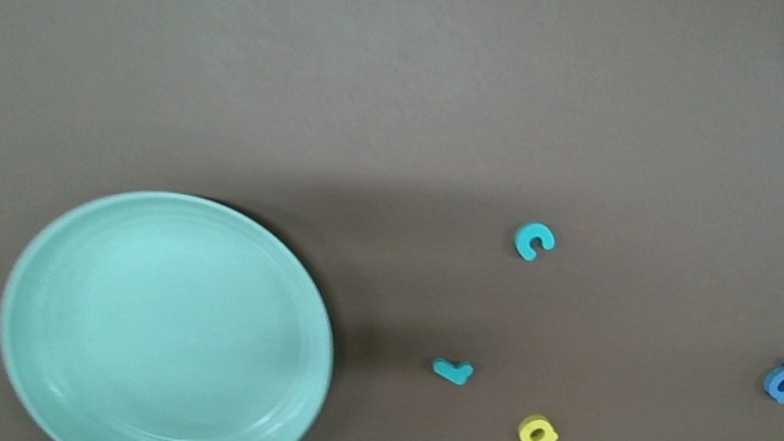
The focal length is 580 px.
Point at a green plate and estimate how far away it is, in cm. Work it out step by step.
Location: (166, 329)
Endpoints: (0, 339), (330, 339)
Span in pixels = 330 - 0 = 330 px
Actual span ~ 19.6 cm
Depth = focal length * actual span / span in pixels = 580 * 19.6 / 330 = 34.4 cm
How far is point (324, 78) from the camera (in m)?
0.345
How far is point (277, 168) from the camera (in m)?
0.357
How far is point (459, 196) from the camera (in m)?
0.373
